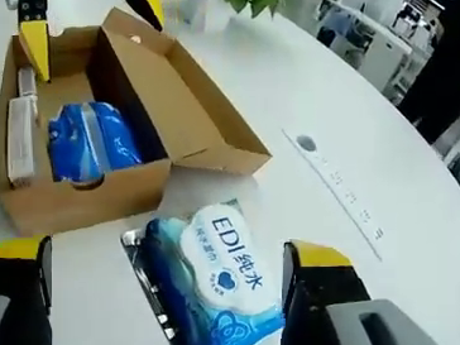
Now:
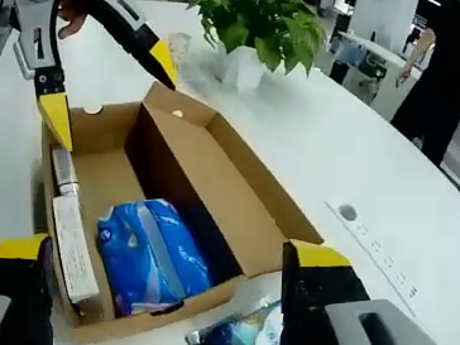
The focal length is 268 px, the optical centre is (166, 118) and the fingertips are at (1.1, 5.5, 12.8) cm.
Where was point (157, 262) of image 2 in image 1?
[91, 148]
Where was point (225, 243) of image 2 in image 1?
[158, 137]
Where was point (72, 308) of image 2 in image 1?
[8, 183]
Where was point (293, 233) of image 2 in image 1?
[238, 143]
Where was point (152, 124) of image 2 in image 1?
[108, 46]
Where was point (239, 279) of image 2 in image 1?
[163, 164]
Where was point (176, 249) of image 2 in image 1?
[112, 140]
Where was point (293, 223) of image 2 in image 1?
[240, 136]
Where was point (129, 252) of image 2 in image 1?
[70, 143]
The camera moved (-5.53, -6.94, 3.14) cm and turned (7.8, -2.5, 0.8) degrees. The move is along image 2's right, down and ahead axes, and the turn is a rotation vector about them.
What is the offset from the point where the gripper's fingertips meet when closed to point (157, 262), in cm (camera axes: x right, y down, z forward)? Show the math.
Match in image 1: (91, 148)
Lens distortion: too large to triangulate
Depth ~ 22.9 cm
Right of the camera ~ -0.9 cm
Down from the camera ~ 13.8 cm
From the fingertips = (right, down, depth) - fingertips = (-0.9, 13.8, 22.9) - (1.1, 5.5, 12.8) = (-2.0, 8.3, 10.1) cm
If I closed now, would that point be between the fingertips? no
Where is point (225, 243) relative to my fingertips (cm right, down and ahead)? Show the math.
Match in image 1: (158, 137)
Lens distortion: too large to triangulate
Depth ~ 23.0 cm
Right of the camera ~ 5.6 cm
Down from the camera ~ 11.9 cm
From the fingertips = (right, down, depth) - fingertips = (5.6, 11.9, 23.0) - (1.1, 5.5, 12.8) = (4.5, 6.4, 10.2) cm
If I closed now, would that point be between the fingertips? no
